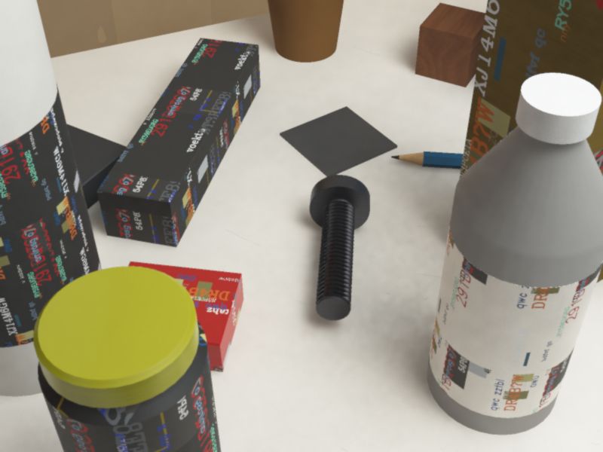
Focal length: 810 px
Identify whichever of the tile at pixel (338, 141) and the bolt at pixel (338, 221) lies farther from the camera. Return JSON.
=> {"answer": "tile"}
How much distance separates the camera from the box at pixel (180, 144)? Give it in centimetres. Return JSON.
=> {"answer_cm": 52.8}
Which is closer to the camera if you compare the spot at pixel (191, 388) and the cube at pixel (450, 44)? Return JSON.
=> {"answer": "spot at pixel (191, 388)"}
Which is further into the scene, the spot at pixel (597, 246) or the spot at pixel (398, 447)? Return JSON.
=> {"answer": "spot at pixel (398, 447)"}
